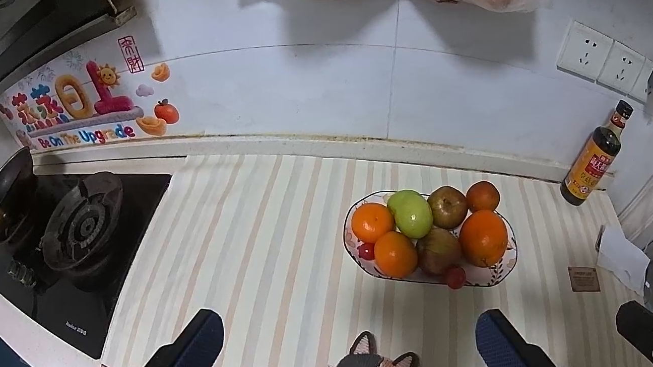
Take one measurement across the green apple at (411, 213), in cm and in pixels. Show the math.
Physical span ~ 5.1 cm
Edges: (395, 221), (429, 205)
Span in pixels = sqrt((429 - 395)**2 + (221 - 205)**2) = 38 px
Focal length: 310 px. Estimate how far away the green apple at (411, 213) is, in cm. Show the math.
Distance = focal length * physical span / span in pixels = 310 * 5.1 / 38 = 41.6 cm
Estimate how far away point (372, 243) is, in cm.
43.7
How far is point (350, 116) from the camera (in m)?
0.516
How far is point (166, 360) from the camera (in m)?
0.074
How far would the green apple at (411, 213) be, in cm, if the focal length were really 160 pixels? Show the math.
Distance = focal length * physical span / span in pixels = 160 * 5.1 / 38 = 21.5 cm
